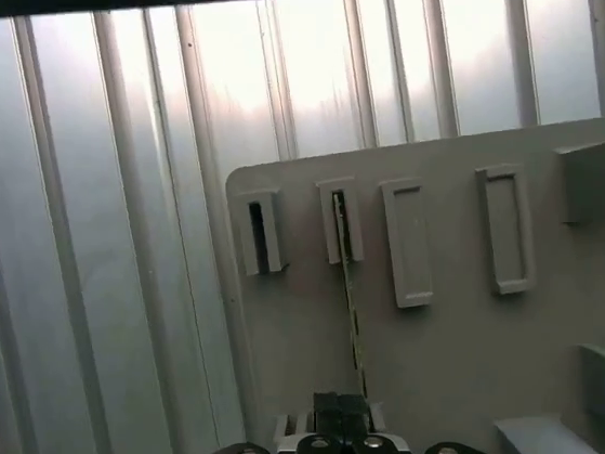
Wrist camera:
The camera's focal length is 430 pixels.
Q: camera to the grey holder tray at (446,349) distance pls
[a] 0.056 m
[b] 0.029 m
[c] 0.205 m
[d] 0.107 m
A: c
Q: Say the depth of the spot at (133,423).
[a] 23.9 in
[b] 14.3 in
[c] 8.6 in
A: c
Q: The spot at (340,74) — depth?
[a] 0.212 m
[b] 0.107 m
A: a
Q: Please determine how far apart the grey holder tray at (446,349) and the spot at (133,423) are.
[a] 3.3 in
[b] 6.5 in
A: b
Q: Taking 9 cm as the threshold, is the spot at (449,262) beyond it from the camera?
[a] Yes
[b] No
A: a
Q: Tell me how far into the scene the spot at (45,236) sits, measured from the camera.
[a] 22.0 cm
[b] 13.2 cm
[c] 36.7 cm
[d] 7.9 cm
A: a
